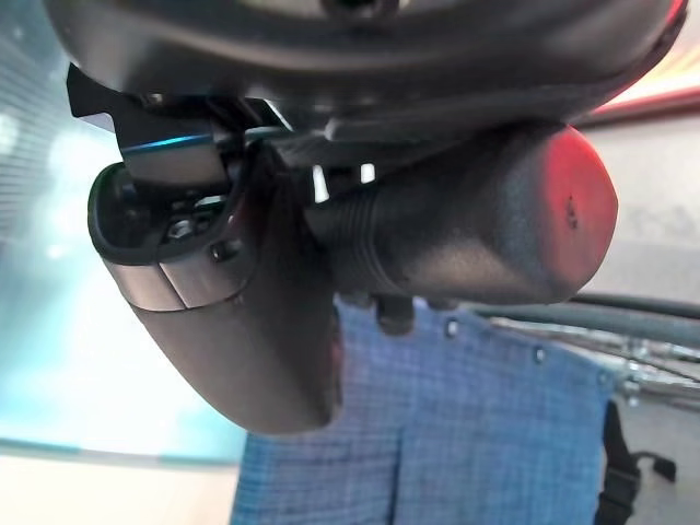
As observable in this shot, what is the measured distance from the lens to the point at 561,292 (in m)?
0.061

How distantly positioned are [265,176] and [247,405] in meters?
0.056

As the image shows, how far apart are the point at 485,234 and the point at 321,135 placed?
3.8 cm

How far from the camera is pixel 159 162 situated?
0.192 ft

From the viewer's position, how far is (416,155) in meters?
0.073

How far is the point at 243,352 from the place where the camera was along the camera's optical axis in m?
0.073

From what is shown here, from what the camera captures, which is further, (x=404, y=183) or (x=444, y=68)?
(x=404, y=183)

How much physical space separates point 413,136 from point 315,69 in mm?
24

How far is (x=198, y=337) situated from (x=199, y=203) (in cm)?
2.7

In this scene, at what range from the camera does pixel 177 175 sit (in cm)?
6.0

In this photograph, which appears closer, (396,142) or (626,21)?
(626,21)

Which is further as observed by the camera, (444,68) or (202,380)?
(202,380)

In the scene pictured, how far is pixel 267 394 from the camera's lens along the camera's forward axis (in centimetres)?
8.2

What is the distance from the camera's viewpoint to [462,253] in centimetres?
6.3

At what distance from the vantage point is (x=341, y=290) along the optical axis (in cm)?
8.8

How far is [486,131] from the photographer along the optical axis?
0.202 feet

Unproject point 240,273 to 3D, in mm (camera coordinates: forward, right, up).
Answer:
(61, -20, 0)

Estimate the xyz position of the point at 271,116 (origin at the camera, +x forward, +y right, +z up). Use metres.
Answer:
(0.065, -0.015, 0.030)

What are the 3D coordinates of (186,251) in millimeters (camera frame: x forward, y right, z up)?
(57, -28, 4)

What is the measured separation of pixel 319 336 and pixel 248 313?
2.4 centimetres

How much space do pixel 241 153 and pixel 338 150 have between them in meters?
0.023
